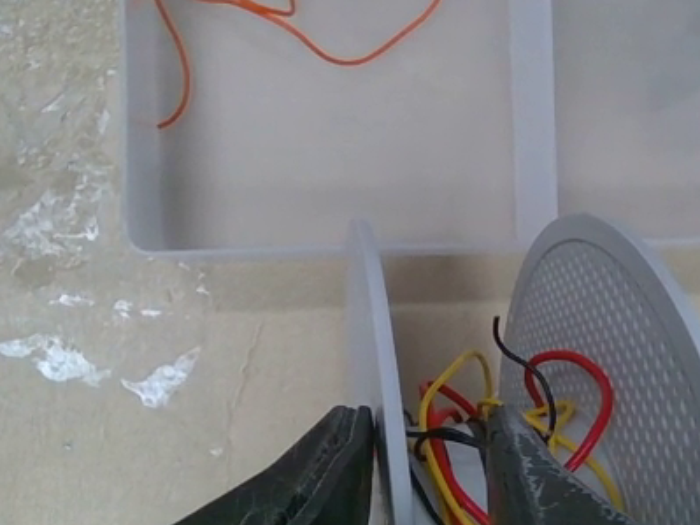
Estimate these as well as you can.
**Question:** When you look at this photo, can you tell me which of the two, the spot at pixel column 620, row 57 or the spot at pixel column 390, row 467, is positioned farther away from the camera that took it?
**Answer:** spot at pixel column 620, row 57

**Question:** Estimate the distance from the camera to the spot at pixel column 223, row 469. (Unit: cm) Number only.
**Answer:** 30.7

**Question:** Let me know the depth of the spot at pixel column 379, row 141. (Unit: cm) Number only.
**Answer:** 31.2

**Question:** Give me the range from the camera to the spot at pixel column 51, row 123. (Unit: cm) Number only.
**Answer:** 30.8

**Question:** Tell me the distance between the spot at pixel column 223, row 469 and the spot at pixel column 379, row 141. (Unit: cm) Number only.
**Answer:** 14.5

